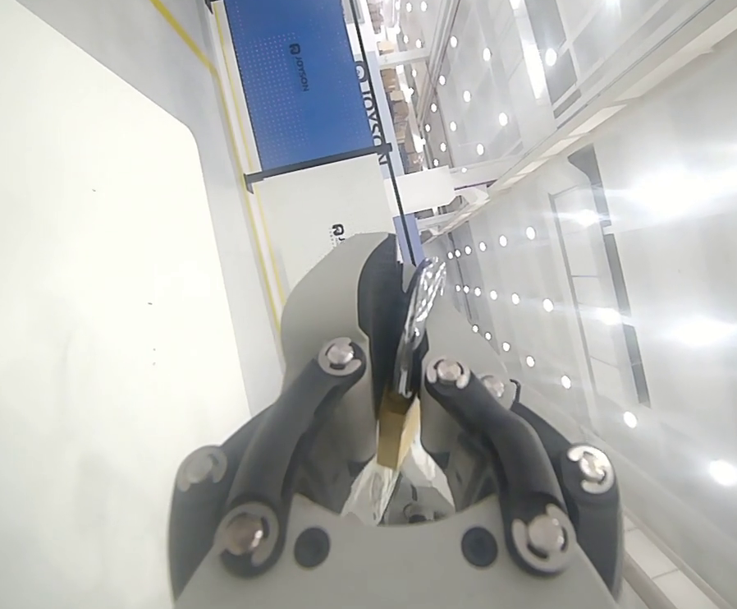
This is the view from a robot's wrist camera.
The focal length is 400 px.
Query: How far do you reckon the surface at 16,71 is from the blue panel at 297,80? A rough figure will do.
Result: Approx. 3.3 m.
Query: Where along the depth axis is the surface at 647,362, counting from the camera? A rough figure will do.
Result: Approx. 4.7 m.
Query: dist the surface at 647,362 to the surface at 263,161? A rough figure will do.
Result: Approx. 5.0 m.
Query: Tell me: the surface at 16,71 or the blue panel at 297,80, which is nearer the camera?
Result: The surface at 16,71.
